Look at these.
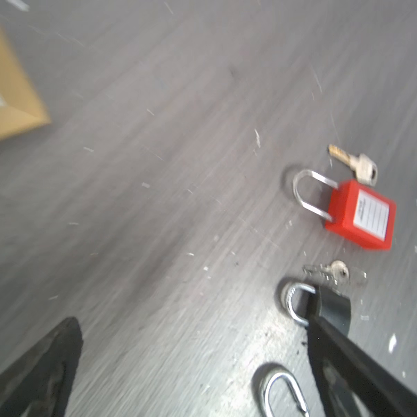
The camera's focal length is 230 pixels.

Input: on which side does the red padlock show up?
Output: right
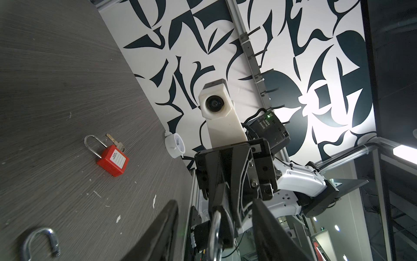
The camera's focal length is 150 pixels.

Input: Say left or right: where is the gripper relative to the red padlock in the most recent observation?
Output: right
